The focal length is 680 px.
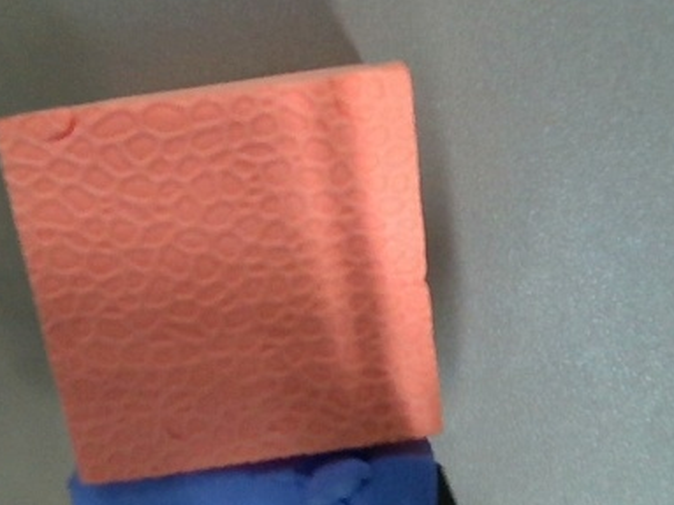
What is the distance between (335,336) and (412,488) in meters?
0.03

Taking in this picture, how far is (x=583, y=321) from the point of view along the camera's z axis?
0.17m

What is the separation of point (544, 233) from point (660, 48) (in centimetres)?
4.7

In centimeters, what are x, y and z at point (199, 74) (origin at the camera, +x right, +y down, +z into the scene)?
(-3.2, -4.1, 15.7)

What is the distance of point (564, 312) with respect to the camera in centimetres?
16.7

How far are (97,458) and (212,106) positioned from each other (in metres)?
0.06

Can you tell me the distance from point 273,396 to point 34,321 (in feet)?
0.32

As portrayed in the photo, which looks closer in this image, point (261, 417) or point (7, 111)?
point (261, 417)

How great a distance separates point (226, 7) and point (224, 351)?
8.5cm

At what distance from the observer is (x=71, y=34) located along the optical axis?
15.7 centimetres

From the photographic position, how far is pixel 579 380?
0.17 meters

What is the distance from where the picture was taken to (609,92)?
0.500ft

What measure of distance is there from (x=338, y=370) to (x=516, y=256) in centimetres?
7.3

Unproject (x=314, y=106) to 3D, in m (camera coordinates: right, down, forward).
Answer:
(-0.003, -0.021, 0.098)

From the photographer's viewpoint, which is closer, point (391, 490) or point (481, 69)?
point (391, 490)

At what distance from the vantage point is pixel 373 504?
0.12 meters

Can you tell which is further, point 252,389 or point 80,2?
point 80,2

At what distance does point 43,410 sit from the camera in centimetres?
18.5

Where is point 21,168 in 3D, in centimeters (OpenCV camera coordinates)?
(-4.7, -1.3, 10.0)

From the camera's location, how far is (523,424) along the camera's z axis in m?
0.18

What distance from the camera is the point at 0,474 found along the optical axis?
0.19 meters
